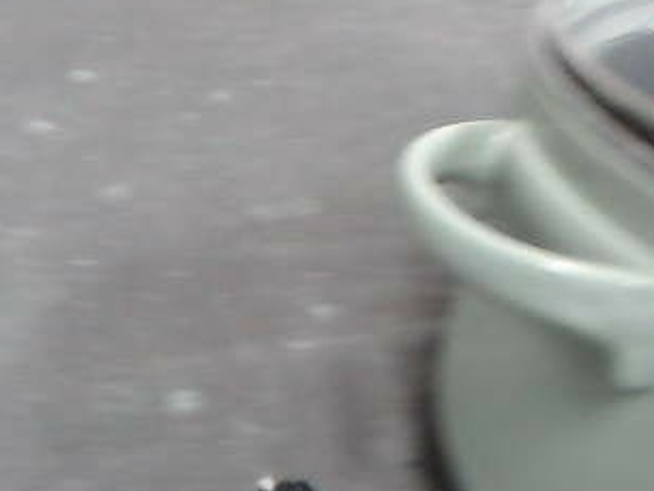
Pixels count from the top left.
pixel (x=487, y=281) distance from pixel (x=560, y=221) (centimeters): 2.2
nearest pick (pixel (x=560, y=221), pixel (x=498, y=425)): pixel (x=560, y=221)
front-most of pixel (x=110, y=230), pixel (x=487, y=281): pixel (x=487, y=281)
proximity winner pixel (x=575, y=204) vs pixel (x=294, y=472): pixel (x=575, y=204)
pixel (x=254, y=314) distance to camera (centimeters): 36.2
pixel (x=575, y=204) → pixel (x=294, y=472) length (centimeters): 13.8
